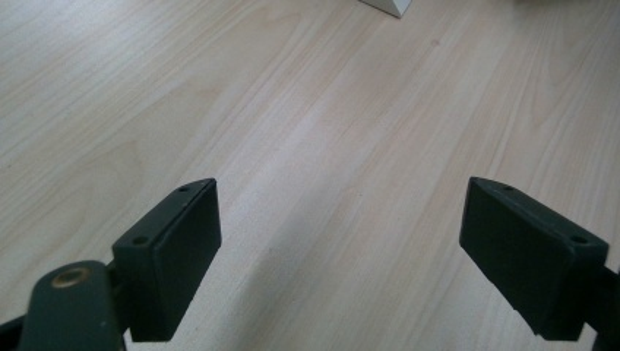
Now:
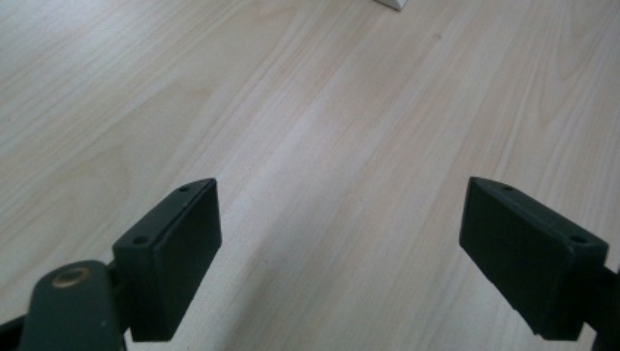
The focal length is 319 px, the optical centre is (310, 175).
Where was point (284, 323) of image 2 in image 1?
[287, 308]
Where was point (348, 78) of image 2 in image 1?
[350, 80]
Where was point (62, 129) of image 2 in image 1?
[80, 124]
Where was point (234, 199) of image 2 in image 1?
[241, 192]
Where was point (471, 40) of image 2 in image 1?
[467, 46]
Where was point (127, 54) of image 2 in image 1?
[142, 56]
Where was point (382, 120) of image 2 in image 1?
[381, 120]
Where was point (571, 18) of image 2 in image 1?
[563, 27]
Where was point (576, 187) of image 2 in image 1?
[566, 186]
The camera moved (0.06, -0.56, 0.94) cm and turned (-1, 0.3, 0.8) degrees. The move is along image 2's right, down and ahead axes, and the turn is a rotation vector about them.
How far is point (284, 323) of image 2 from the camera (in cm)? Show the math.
Match in image 1: (287, 308)
Lens distortion: small
Corrected for the turn = (287, 308) rotated by (1, -0.3, -0.8) degrees = (287, 302)
Parallax in y = 302 − 323 = -21 px
Pixels from centre = 302 − 175 = 127 px
Depth = (focal length × move down − pixels from centre × move ahead) / parallax = (319 × (-0.56) − 127 × 0.94) / (-21) = (-178.64 − 119.38) / (-21) = -298.02 / (-21) = 14.2 cm
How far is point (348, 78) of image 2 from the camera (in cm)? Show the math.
Match in image 1: (350, 80)
Lens distortion: small
Corrected for the turn = (350, 80) rotated by (1, -0.3, -0.8) degrees = (347, 73)
Parallax in y = 73 − 78 = -5 px, too small to triangulate
Depth ≈ 18.4 cm
